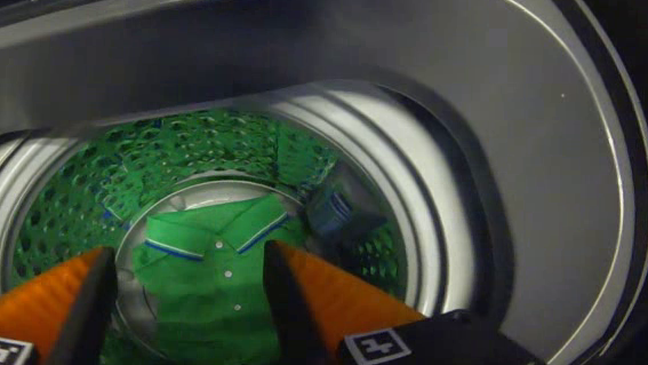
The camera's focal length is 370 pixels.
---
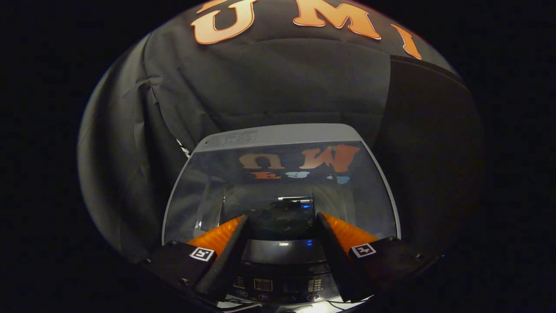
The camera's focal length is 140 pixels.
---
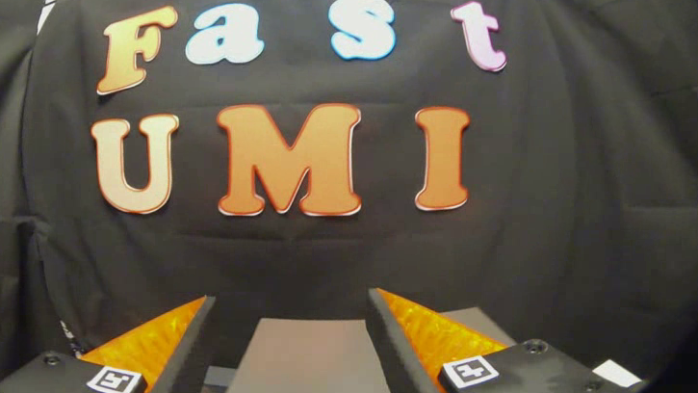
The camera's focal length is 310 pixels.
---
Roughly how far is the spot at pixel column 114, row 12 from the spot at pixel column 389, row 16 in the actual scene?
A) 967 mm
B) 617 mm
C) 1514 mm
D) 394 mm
A
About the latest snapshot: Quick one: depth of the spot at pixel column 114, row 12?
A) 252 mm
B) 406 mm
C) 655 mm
C
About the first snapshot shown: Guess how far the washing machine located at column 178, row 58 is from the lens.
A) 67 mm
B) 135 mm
B
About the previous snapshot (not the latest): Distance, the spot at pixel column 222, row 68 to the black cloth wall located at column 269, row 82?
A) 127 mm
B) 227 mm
B
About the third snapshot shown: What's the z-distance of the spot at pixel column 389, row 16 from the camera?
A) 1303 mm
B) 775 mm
B
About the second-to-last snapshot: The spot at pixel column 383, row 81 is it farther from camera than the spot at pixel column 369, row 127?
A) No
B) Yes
A
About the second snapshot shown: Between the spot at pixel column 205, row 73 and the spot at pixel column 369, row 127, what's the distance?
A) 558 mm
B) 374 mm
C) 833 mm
C
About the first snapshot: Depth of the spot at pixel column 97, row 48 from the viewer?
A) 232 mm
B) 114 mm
B
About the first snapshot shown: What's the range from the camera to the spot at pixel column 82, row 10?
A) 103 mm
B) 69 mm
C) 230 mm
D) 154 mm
A
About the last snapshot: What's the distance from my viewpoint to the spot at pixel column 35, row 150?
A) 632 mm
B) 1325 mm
A
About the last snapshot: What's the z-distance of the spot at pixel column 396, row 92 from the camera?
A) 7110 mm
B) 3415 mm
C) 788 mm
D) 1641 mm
C
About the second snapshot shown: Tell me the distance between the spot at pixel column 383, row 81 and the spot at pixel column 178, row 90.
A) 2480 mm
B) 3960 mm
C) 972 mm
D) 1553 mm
C
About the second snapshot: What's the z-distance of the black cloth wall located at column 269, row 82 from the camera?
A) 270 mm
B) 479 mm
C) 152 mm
B
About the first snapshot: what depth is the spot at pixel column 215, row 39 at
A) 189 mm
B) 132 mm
B
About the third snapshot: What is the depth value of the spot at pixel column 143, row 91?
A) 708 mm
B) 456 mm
A
